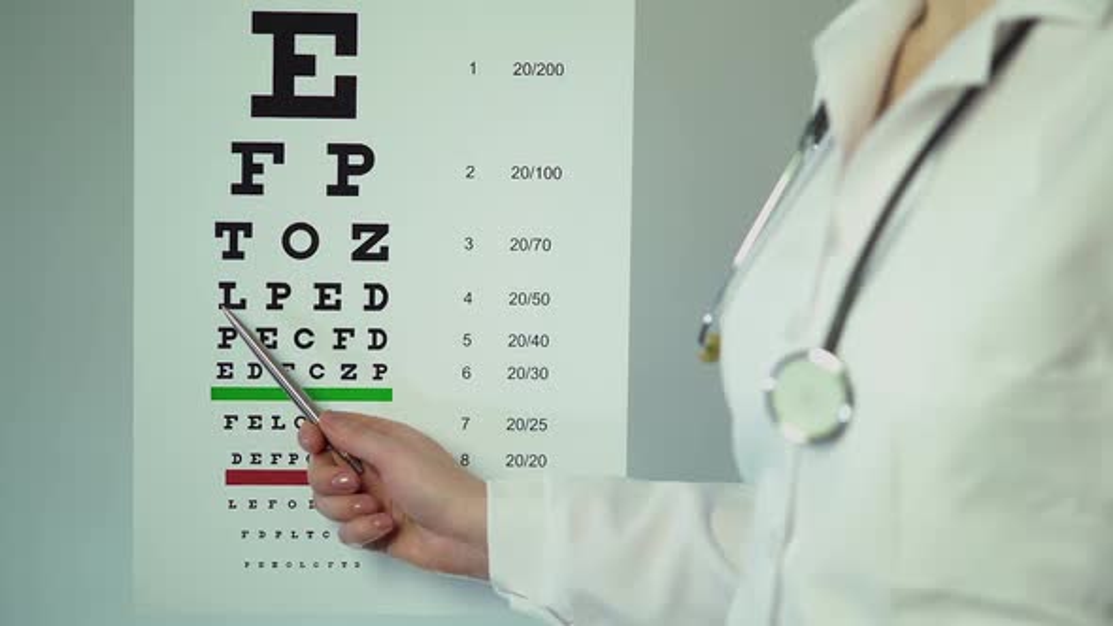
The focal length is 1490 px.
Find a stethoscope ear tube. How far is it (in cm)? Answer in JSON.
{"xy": [761, 229], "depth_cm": 81.6}
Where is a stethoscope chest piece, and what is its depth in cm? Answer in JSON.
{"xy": [810, 396], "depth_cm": 67.9}
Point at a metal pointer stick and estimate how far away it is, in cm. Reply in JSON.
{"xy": [285, 381], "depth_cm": 94.0}
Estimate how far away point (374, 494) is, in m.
0.947
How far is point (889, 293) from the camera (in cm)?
67.3
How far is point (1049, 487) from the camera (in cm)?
64.7
